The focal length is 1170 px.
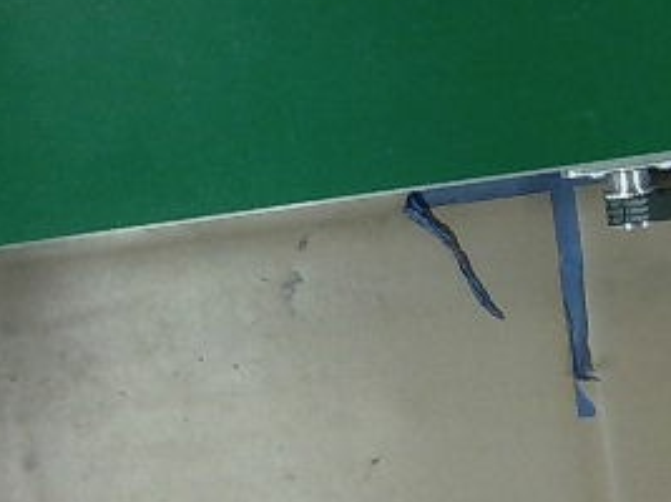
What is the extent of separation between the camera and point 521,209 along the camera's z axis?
1.570 ft

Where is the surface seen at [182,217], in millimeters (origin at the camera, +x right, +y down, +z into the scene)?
(-55, -12, 430)

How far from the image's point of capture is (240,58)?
1.381ft

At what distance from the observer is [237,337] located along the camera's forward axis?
0.509m

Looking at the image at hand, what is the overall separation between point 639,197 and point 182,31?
17.7cm

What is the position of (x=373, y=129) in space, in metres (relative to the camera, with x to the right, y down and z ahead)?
(0.013, -0.043, 0.414)

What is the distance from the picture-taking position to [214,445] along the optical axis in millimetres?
516

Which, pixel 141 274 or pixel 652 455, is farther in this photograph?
pixel 141 274

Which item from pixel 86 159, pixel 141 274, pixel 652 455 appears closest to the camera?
pixel 86 159

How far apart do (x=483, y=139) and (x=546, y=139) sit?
0.022 metres

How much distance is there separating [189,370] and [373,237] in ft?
0.323

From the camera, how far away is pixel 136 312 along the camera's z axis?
51.6 cm

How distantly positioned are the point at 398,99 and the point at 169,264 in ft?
0.485

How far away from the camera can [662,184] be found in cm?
42.2

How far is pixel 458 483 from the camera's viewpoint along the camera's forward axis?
49.8 cm

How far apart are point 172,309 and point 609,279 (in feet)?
0.610

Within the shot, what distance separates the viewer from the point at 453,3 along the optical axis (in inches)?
15.91

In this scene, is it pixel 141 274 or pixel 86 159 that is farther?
pixel 141 274

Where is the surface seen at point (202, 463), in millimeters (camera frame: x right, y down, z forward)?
(-56, 91, 519)

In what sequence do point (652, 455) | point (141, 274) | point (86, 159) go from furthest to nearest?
point (141, 274) > point (652, 455) > point (86, 159)

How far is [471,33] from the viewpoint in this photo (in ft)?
1.325

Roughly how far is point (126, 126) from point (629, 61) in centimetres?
18.1
